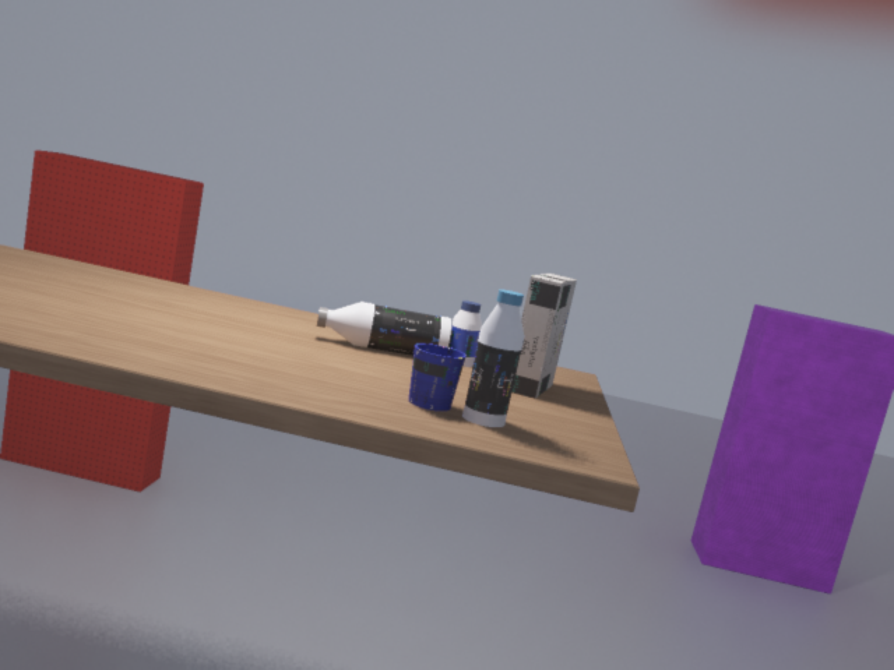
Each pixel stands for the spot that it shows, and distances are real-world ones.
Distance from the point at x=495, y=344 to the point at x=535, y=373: 0.215 metres
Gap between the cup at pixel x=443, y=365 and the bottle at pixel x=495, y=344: 0.013 metres
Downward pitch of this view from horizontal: 10°
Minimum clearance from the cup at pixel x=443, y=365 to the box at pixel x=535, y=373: 0.154 metres
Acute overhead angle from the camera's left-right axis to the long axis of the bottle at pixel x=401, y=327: 7°
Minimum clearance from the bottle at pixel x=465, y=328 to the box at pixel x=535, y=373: 0.082 metres
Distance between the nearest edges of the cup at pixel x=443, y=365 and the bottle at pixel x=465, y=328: 0.234 metres
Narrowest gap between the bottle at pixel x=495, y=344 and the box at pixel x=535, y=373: 0.153 metres
